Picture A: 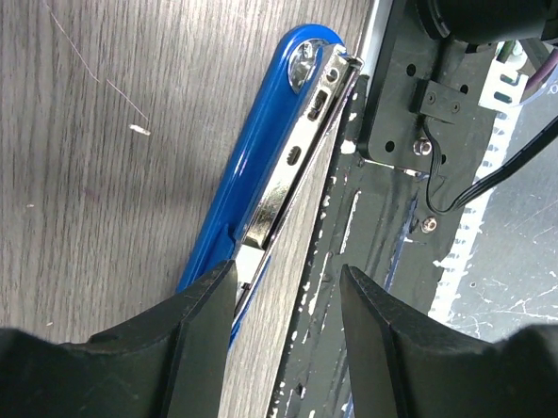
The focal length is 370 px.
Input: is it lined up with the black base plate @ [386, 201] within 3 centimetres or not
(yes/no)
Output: No.
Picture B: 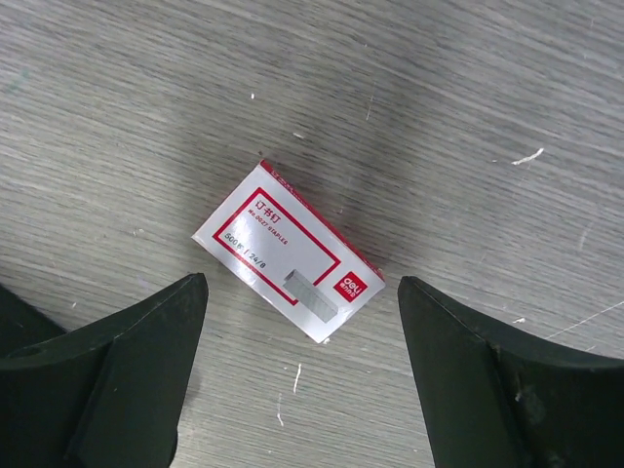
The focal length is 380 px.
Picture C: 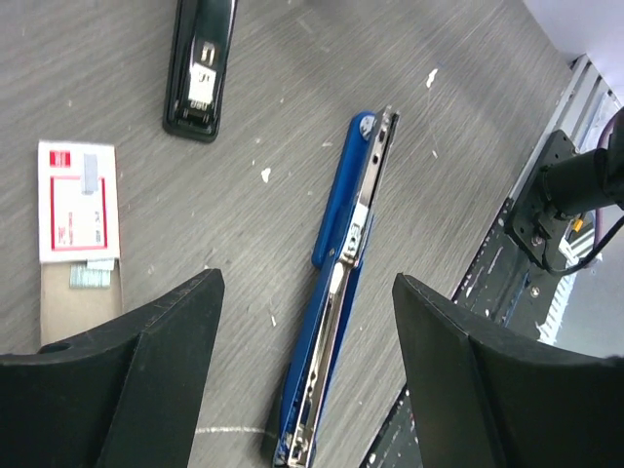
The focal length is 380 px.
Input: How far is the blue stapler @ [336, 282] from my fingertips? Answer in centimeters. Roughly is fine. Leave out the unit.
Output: 12
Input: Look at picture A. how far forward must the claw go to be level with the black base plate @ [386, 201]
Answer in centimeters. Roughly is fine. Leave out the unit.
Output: 7
